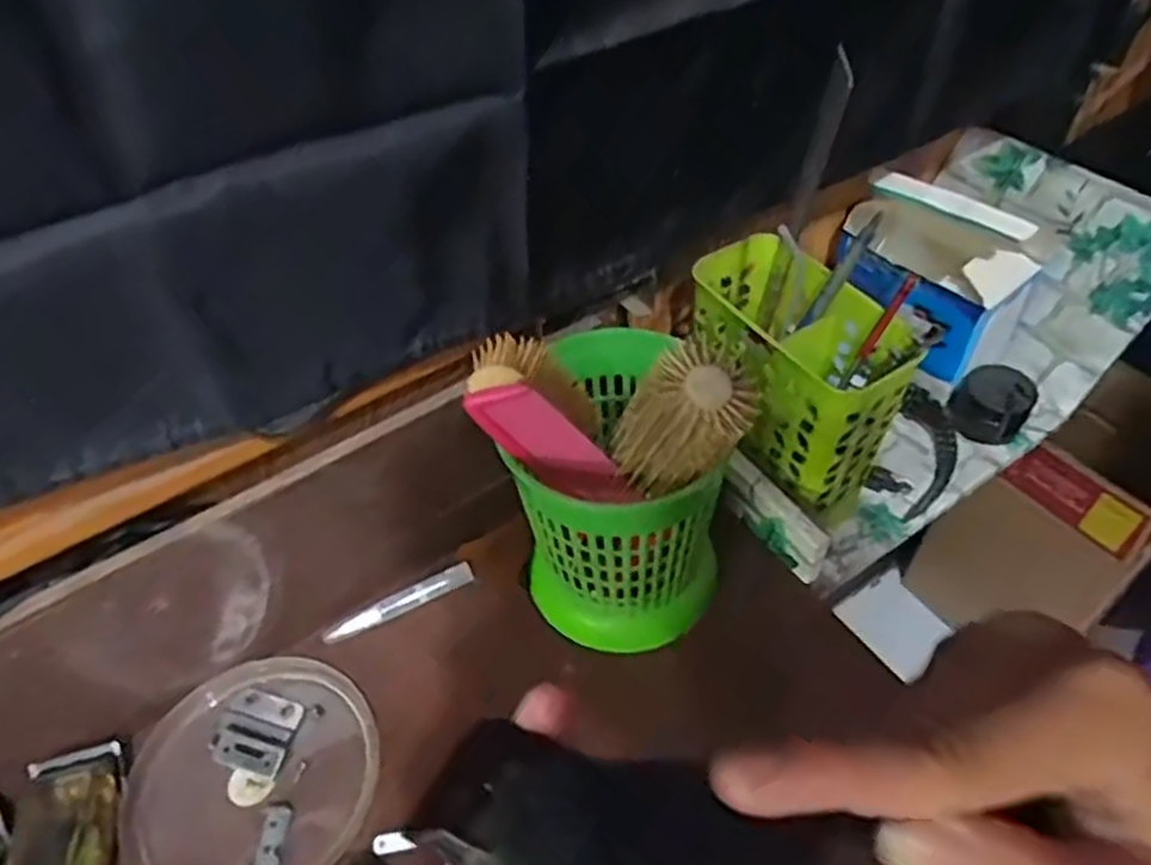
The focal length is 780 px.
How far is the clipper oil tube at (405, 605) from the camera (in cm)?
49.1
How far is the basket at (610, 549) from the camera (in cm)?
45.1
